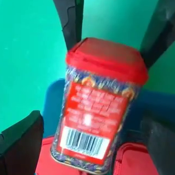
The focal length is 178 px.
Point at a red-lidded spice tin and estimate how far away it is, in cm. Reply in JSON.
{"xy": [98, 106], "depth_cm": 10.1}
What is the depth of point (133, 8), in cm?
23.4
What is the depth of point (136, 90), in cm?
9.6
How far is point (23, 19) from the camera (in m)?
0.27
